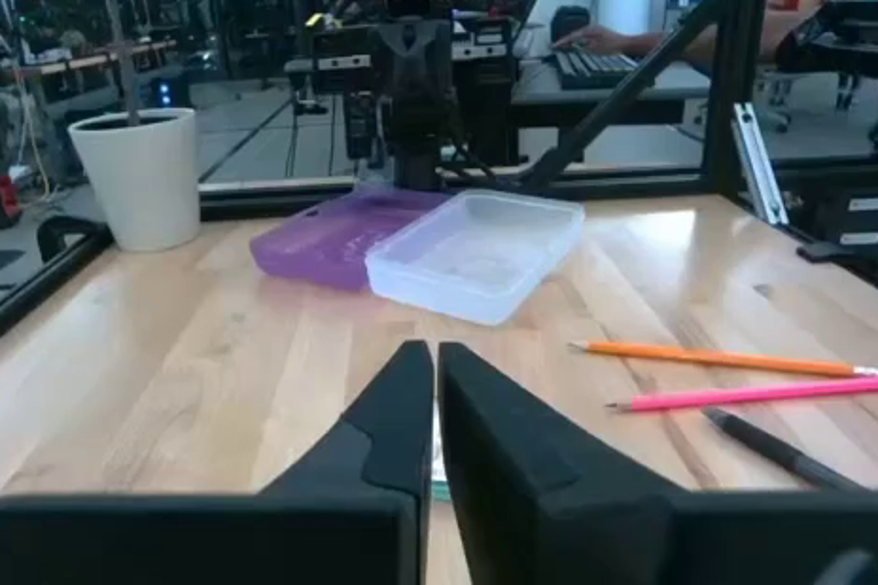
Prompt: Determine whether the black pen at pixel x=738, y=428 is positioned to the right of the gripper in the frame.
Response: Yes.

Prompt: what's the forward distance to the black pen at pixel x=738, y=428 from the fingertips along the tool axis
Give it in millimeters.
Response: Looks like 191 mm.

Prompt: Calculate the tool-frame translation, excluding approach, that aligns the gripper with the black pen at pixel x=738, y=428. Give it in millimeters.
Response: The gripper should go 189 mm to the right and 146 mm down.

